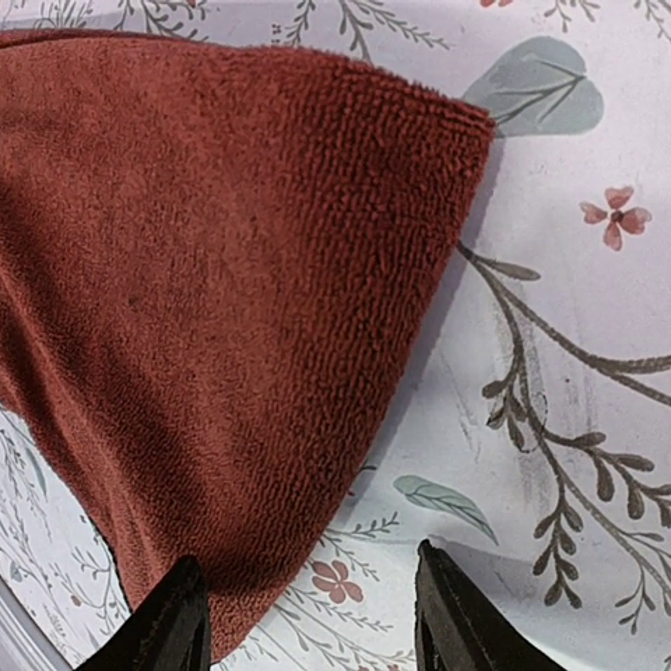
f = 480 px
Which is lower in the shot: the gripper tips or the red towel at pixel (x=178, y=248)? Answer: the gripper tips
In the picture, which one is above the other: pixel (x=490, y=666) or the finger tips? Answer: the finger tips
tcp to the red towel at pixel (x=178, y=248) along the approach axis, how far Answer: roughly 4.0 centimetres
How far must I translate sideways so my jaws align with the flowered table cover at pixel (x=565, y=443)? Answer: 4.6 centimetres to the right
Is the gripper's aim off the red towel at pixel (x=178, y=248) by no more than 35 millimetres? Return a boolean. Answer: false
